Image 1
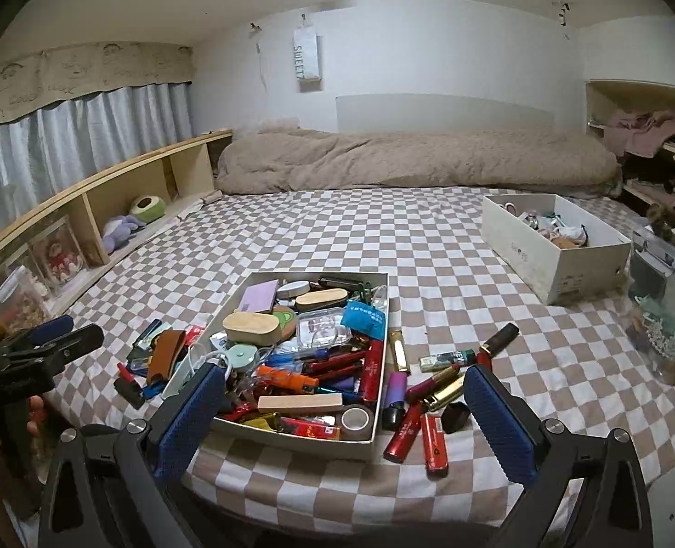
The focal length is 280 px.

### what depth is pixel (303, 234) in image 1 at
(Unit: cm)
79.3

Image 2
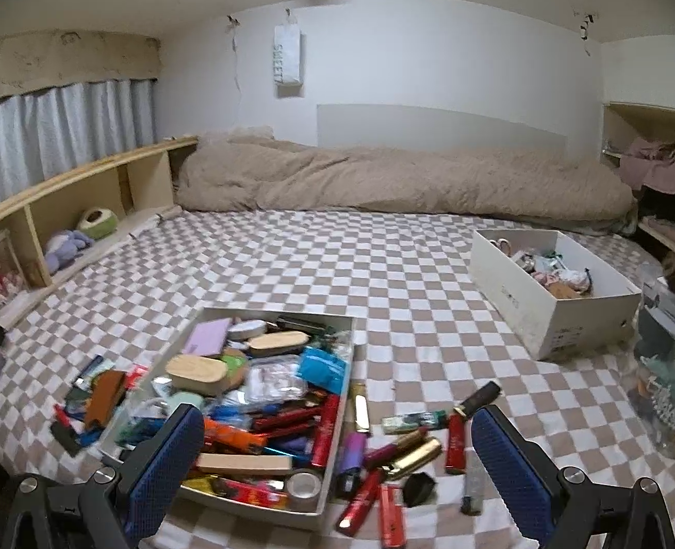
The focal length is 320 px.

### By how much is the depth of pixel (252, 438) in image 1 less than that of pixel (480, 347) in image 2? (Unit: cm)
19.9

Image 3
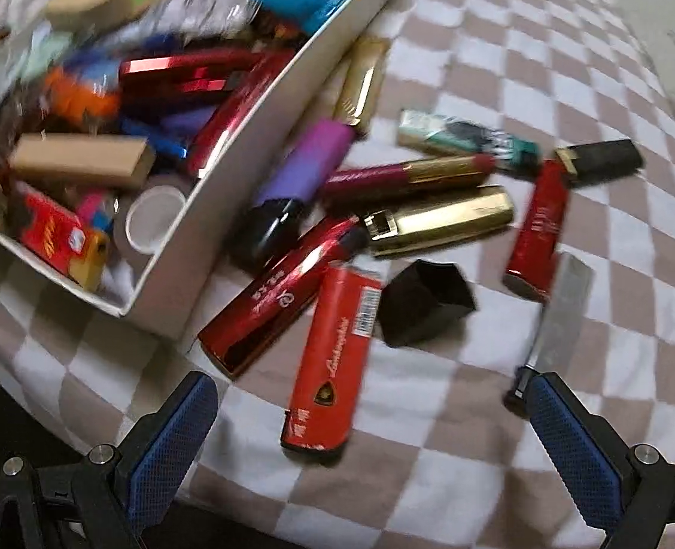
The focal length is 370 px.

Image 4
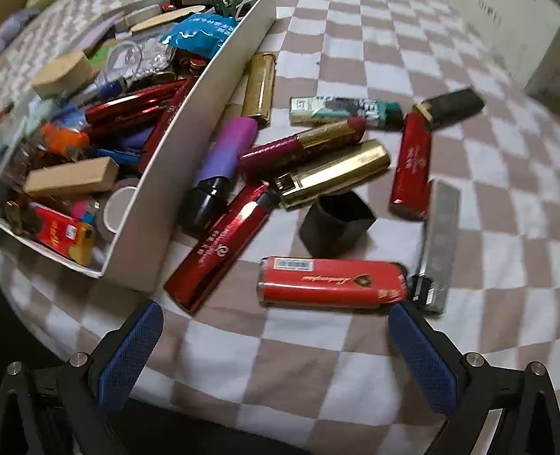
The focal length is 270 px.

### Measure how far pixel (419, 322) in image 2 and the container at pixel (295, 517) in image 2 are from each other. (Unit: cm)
39.6

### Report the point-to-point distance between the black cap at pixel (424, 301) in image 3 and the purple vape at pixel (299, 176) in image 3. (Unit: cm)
7.7

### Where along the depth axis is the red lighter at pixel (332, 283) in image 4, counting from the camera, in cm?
11.8

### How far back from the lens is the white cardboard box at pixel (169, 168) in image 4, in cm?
13.1

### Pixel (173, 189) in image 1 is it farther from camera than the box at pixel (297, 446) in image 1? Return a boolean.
True

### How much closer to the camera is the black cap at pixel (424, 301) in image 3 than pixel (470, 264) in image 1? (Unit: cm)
43.8

